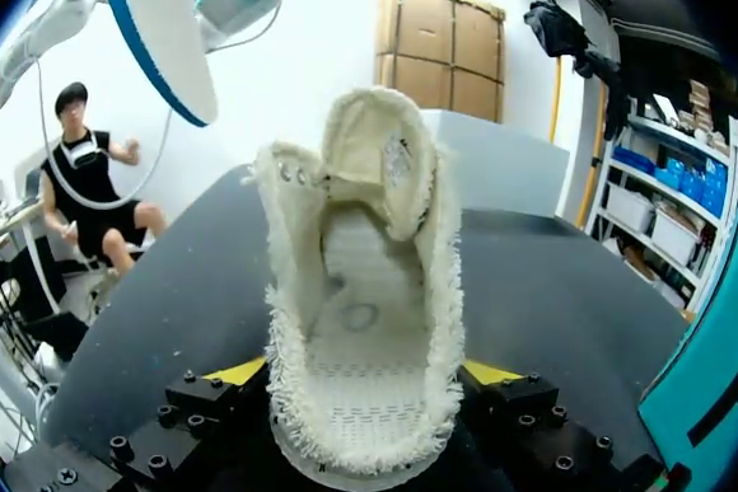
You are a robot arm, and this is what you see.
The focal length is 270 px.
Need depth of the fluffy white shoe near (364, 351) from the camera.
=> 12.7 cm.
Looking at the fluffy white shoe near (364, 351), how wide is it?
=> 7.6 cm.
